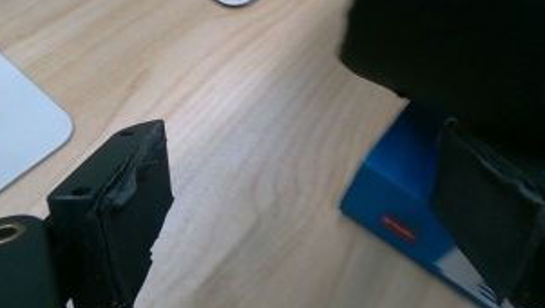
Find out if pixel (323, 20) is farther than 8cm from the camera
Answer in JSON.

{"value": true}

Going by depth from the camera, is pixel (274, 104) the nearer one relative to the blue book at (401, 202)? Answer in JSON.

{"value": false}

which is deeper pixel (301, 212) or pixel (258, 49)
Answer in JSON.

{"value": "pixel (258, 49)"}

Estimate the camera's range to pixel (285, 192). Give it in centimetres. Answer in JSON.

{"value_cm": 13.8}

